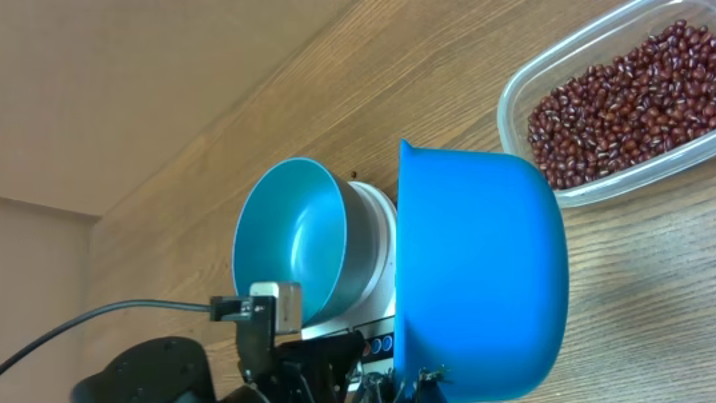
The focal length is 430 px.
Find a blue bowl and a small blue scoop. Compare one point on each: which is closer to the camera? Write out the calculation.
Blue bowl: pixel (306, 240), depth: about 48.0 cm
Small blue scoop: pixel (482, 235), depth: about 10.1 cm
Comparison: 10.1 < 48.0
Closer to the camera: small blue scoop
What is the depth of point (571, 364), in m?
0.336
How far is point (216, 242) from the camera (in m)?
0.664
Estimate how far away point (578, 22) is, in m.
0.378
